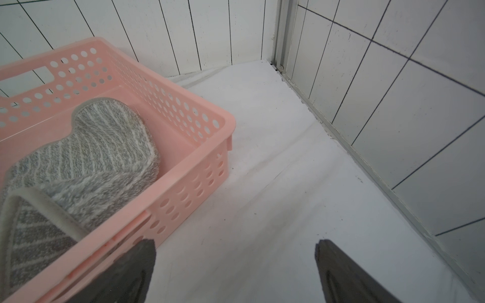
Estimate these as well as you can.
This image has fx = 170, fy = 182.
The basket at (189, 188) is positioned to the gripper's left.
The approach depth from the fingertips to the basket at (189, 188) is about 56 millimeters.
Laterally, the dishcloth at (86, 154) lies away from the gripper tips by 205 millimeters left.
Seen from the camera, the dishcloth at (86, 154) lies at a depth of 228 millimeters.
